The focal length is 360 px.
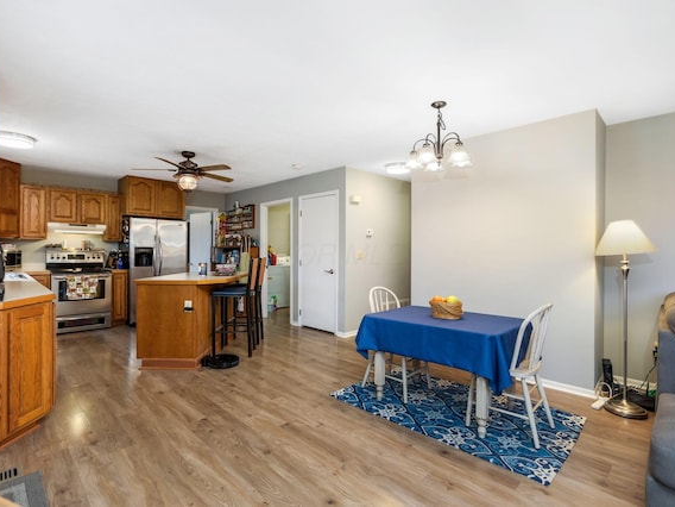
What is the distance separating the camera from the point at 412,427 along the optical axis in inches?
99.5

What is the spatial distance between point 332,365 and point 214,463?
1.87 m

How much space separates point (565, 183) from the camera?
324 cm

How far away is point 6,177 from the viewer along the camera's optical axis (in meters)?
4.80

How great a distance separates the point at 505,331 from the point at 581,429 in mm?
983

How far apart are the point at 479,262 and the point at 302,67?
2564 mm

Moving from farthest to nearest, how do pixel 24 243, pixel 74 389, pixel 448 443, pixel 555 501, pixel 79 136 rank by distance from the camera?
pixel 24 243, pixel 79 136, pixel 74 389, pixel 448 443, pixel 555 501

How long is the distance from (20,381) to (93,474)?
0.87 meters

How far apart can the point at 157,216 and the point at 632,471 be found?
6.43m

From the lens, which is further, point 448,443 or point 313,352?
point 313,352

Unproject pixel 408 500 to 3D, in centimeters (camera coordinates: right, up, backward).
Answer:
(35, -124, -181)

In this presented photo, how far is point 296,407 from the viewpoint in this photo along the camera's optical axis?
111 inches

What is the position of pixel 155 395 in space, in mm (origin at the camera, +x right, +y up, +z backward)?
(-1551, -1206, -2997)

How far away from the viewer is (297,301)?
19.0 feet

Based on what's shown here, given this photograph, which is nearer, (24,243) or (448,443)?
(448,443)

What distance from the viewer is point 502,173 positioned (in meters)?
3.62

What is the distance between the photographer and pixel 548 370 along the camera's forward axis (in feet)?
11.0

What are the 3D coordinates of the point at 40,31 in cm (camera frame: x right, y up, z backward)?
(-169, 126, -199)

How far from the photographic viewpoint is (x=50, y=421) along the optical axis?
2518mm

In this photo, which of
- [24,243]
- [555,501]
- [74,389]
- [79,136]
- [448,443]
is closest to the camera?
[555,501]

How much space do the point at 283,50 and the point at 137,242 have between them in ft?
15.3

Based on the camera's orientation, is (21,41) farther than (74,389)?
No

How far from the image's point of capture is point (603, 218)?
3.44m
